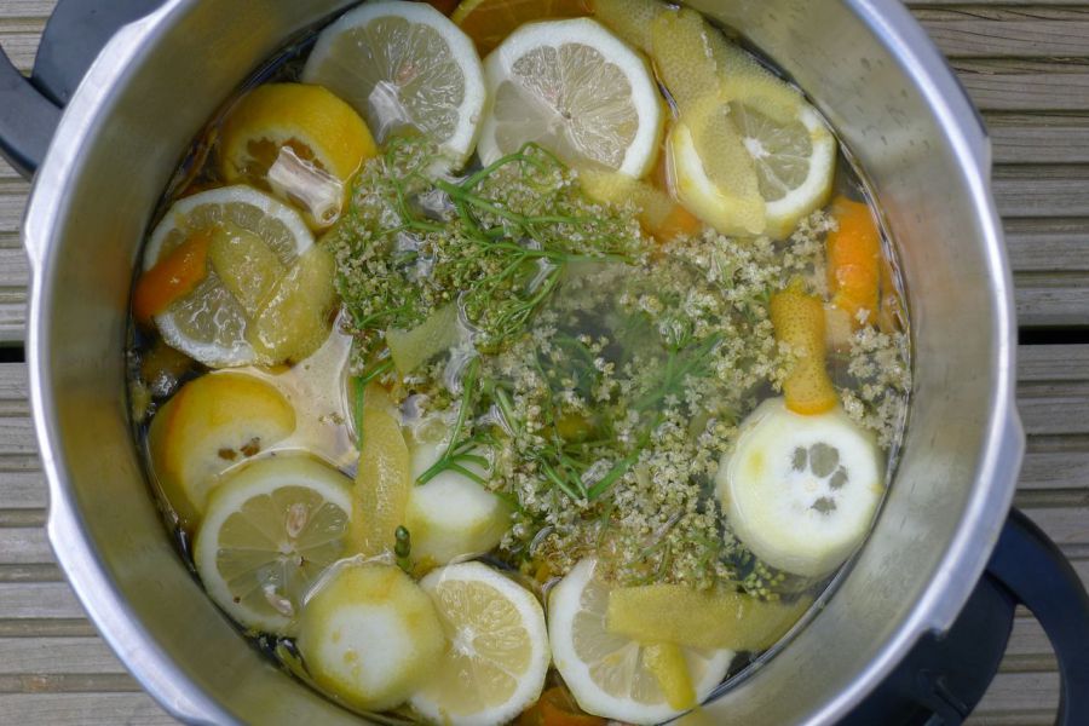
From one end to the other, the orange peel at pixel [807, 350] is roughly 0.035 m.
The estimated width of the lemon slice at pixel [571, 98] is 0.052 m.
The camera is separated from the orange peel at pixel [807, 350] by 0.396 m.
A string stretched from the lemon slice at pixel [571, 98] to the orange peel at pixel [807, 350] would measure 0.095 m.
